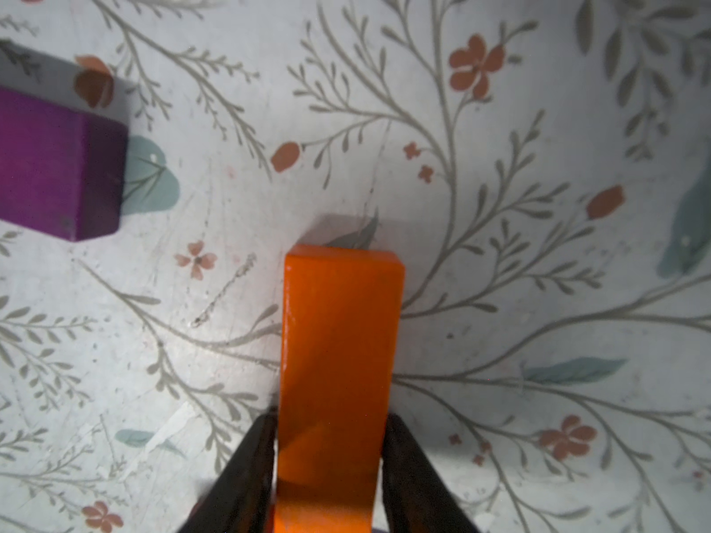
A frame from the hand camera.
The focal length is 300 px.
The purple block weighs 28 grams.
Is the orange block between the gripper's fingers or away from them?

The orange block is between the gripper's fingers.

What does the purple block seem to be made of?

Painted wood or plastic

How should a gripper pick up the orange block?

Grip it gently by its long sides

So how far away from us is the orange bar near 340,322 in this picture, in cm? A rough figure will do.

8 centimetres

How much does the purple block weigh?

28 grams

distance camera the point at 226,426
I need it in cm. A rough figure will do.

10 centimetres

